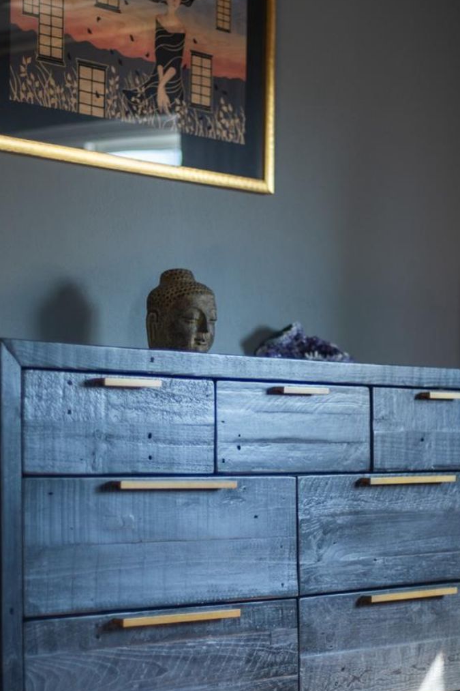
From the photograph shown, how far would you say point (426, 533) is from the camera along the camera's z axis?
3047 mm

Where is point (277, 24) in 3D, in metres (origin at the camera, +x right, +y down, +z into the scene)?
(0.12, -0.79, 3.58)

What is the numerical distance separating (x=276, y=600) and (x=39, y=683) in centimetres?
58

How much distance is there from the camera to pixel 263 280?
3509 mm

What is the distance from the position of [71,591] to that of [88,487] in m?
0.18

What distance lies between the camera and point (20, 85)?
301cm

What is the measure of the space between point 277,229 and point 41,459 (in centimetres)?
138

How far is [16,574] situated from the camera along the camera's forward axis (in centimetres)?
227

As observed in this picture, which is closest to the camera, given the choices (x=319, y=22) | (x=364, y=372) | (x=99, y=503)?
(x=99, y=503)

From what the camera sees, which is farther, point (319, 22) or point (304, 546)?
point (319, 22)

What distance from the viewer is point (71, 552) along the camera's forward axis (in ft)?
7.77

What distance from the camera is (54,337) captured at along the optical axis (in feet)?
10.1

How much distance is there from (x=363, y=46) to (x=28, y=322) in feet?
4.37

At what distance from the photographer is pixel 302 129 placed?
11.9 ft

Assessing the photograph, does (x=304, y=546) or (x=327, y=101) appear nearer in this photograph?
(x=304, y=546)

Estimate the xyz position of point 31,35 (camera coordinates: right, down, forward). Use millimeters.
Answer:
(-417, -649, 3043)

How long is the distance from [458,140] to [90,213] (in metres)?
1.34

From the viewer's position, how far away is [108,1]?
3200mm

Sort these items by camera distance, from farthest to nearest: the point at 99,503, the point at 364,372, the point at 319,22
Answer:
the point at 319,22 > the point at 364,372 > the point at 99,503

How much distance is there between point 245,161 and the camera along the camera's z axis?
3468 millimetres

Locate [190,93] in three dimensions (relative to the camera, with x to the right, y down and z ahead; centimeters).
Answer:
(-9, -58, 335)

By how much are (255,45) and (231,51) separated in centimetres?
8
